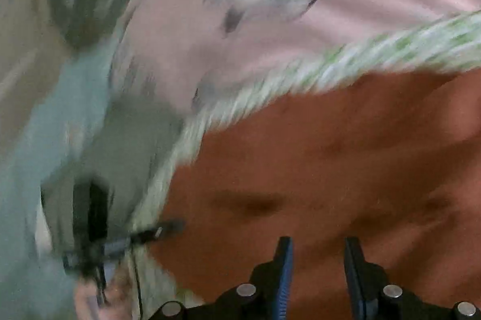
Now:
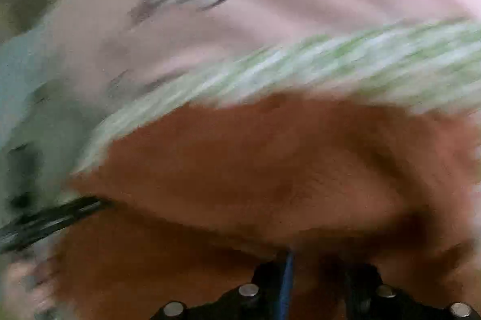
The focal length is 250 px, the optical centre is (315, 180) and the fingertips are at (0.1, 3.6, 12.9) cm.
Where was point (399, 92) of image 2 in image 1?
[449, 65]
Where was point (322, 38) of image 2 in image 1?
[385, 35]
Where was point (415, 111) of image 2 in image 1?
[462, 77]
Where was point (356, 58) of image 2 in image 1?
[414, 47]
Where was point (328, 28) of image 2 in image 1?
[389, 27]
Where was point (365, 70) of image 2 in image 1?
[422, 55]
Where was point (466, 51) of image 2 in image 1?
out of view
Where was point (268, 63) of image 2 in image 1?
[345, 58]
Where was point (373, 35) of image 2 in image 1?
[424, 29]
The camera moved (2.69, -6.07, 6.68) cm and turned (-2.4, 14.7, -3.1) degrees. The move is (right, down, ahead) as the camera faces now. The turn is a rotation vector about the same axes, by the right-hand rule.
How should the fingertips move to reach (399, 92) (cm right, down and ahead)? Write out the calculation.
Match in image 1: (449, 65)
Lens distortion: too large to triangulate
Estimated depth ~ 19.4 cm
Right of the camera ~ 7.1 cm
Down from the camera ~ -7.5 cm
From the fingertips = (right, down, depth) - fingertips = (7.1, -7.5, 19.4) - (0.1, 3.6, 12.9) = (7.0, -11.1, 6.5) cm
If I closed now, would that point be between the fingertips? no
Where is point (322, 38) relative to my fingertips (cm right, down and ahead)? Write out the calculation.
Match in image 1: (385, 35)
Lens distortion: too large to triangulate
Estimated depth ~ 26.9 cm
Right of the camera ~ 0.8 cm
Down from the camera ~ -17.3 cm
From the fingertips = (right, down, depth) - fingertips = (0.8, -17.3, 26.9) - (0.1, 3.6, 12.9) = (0.7, -20.9, 14.0) cm
If I closed now, would that point be between the fingertips? no
